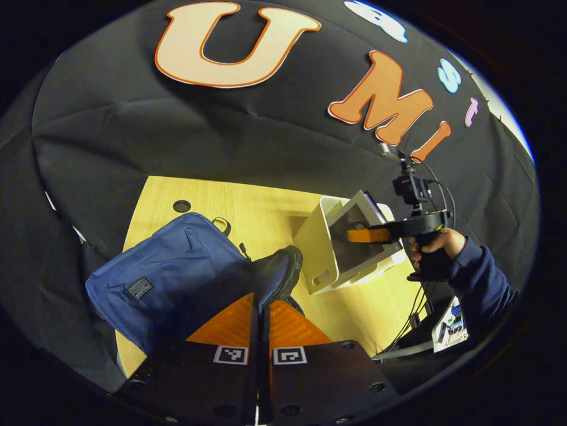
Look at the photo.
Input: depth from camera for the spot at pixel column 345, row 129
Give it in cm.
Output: 53.0 cm.
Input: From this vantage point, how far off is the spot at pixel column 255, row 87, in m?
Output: 0.348 m.
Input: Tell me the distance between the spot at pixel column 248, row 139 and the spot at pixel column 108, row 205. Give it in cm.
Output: 56.4 cm.
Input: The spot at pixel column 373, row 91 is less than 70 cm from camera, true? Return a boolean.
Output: True
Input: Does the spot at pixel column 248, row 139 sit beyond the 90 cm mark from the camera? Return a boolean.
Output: False
